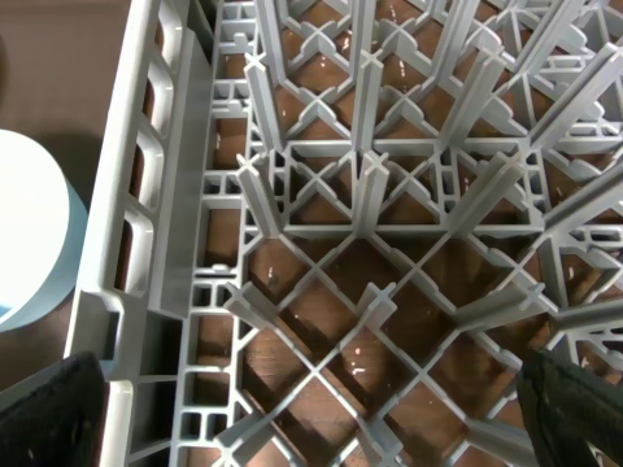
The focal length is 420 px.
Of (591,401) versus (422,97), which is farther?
(422,97)

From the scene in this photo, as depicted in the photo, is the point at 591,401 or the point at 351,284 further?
the point at 351,284

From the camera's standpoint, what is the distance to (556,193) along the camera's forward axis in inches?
9.94

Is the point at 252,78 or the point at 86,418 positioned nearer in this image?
the point at 86,418

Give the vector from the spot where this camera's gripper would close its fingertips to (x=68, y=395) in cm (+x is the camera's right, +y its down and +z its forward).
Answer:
(-4.6, -0.2, -1.3)

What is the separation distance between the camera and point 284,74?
27.1 centimetres

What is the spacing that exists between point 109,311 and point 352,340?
130 mm

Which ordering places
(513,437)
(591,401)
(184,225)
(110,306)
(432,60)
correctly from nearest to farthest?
(591,401), (110,306), (513,437), (184,225), (432,60)

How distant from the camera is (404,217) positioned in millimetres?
252

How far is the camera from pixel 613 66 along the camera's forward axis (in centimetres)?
18.8

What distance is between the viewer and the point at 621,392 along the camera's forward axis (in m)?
0.07

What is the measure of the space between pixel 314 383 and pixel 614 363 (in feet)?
0.51

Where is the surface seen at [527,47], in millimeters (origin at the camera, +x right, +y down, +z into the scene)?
(133, -115, 260)

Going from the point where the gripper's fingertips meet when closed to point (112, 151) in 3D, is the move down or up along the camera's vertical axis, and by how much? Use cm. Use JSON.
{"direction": "up", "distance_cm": 6.8}

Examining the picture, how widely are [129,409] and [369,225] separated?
0.14 meters

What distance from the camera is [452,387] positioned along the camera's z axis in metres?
0.23

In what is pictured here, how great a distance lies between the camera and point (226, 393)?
0.749 ft

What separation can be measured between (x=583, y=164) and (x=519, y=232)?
0.06 meters

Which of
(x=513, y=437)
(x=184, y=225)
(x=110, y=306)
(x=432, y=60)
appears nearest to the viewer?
(x=110, y=306)

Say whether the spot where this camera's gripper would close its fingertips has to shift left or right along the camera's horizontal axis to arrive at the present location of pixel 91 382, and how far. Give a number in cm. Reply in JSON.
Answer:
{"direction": "left", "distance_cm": 4.6}

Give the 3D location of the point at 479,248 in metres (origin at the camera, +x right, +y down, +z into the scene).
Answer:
(0.094, 0.008, 0.238)

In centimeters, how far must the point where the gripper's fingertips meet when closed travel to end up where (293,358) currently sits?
14.8

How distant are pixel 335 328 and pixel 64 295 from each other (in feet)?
0.51

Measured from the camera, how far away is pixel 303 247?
0.25 metres

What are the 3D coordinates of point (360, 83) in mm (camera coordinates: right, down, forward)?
(23, -71, 199)

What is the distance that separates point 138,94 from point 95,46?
17.8 cm

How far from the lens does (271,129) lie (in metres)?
0.23
